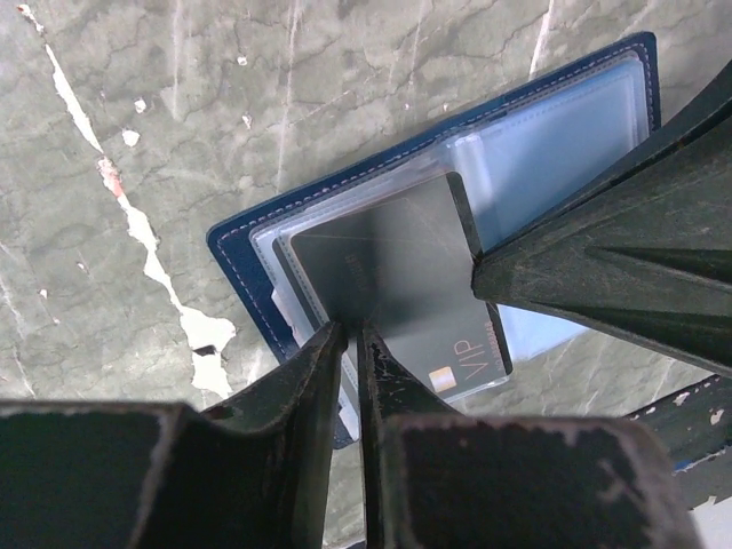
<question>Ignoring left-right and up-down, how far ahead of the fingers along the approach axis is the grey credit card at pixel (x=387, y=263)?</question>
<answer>~13 millimetres</answer>
